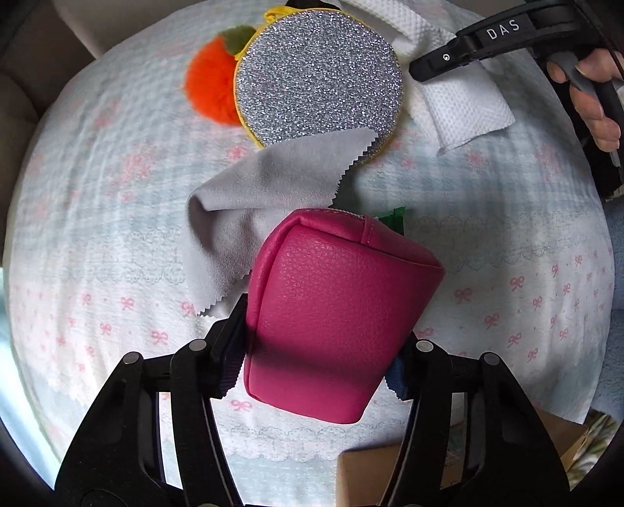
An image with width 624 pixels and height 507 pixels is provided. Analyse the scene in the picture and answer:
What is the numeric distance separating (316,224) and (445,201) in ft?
0.362

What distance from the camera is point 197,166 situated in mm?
149

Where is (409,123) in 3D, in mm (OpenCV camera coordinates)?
(71, -86, 150)

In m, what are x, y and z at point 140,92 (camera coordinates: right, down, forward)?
(-0.183, -0.160, 0.169)

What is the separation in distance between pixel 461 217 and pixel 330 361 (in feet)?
0.410

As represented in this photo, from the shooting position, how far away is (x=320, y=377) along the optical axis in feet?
0.263

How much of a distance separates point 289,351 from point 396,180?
11.9 cm

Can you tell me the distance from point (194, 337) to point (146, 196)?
0.108 metres

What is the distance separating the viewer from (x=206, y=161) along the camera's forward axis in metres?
0.150

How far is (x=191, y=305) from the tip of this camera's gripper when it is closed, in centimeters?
7.6

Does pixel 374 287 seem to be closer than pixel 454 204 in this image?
Yes

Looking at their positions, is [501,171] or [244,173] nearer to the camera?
[244,173]

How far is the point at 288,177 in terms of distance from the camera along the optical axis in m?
0.116

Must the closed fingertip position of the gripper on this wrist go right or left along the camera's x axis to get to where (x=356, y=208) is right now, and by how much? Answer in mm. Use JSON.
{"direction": "right", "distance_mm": 27}

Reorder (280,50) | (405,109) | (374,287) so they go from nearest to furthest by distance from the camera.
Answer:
1. (374,287)
2. (280,50)
3. (405,109)

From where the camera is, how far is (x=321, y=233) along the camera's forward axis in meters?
0.075

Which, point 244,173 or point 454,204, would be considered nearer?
point 244,173

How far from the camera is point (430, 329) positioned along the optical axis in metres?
0.127

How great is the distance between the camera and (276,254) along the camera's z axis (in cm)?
7.9

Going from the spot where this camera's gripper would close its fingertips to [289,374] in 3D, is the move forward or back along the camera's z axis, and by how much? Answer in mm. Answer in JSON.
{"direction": "back", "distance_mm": 48}

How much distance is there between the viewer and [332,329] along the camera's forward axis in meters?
0.076

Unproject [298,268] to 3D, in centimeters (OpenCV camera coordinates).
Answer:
(-0.4, 0.9, 7.6)

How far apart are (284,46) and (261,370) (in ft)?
0.510

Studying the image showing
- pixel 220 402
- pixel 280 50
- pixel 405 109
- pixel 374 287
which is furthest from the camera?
pixel 405 109

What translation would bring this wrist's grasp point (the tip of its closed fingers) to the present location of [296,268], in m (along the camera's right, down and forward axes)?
(-0.005, -0.026, -0.054)

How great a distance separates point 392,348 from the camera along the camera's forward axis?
7.5 cm

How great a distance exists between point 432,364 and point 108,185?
25.2 centimetres
